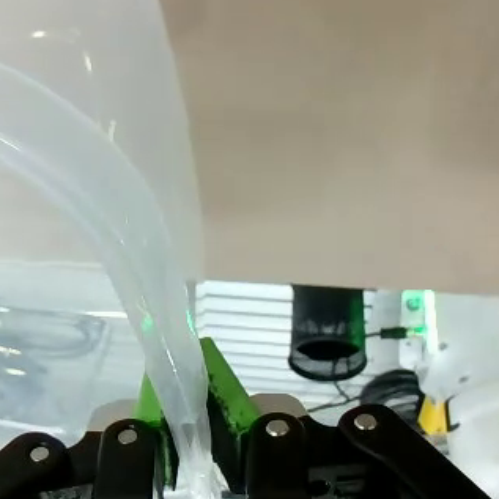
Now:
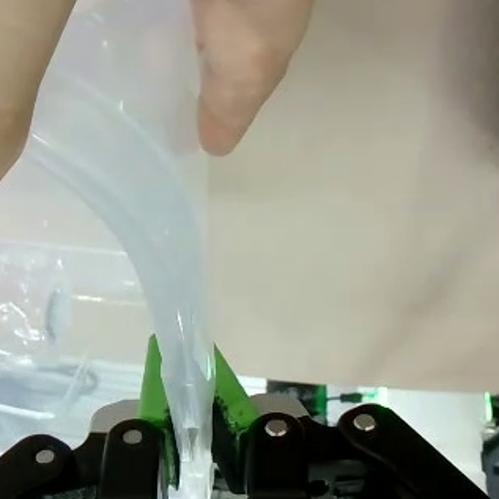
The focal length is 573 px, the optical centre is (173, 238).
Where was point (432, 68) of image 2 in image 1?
out of view
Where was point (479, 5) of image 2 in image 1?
out of view
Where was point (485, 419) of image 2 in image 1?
out of view
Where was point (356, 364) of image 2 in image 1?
[400, 254]
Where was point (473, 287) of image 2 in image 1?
out of view
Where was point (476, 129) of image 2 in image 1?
out of view
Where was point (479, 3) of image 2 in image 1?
out of view
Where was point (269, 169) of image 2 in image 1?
out of view
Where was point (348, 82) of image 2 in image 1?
out of view
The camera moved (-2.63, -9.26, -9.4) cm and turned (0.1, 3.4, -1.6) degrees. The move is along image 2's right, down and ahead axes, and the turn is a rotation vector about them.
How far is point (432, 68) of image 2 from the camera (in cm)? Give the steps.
Same point in image 1: out of view, so can't triangulate
Depth: about 26.5 cm
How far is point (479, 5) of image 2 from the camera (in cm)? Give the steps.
Same point in image 1: out of view, so can't triangulate
Depth: about 23.5 cm
